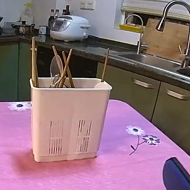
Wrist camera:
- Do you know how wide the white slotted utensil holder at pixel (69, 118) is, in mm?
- Probably around 137 mm.
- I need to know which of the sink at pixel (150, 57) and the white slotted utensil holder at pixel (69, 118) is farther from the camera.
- The sink, by depth.
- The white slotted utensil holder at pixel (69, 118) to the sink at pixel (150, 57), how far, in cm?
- The distance is about 119.2 cm.
